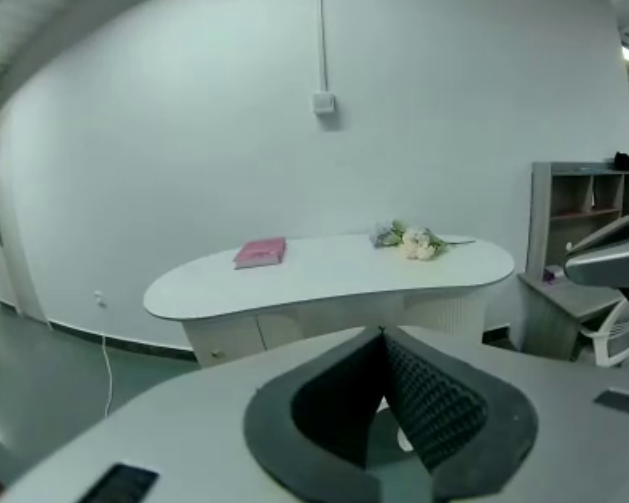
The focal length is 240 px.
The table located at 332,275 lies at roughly 75.2 centimeters from the camera.
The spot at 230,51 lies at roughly 100.5 centimeters from the camera.
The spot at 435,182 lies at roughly 101.2 centimeters from the camera.
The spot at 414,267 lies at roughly 69.0 centimeters from the camera.
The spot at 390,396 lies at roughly 10.2 centimeters from the camera.
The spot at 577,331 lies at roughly 67.7 centimeters from the camera.
